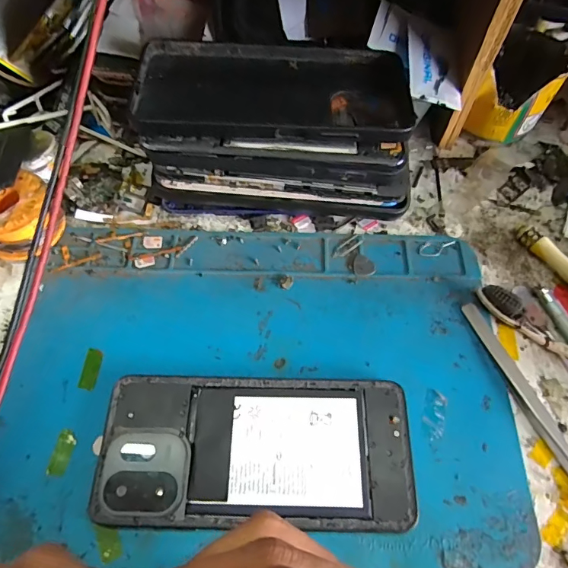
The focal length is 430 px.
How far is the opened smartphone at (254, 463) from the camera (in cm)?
22.9
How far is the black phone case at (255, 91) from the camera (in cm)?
26.8
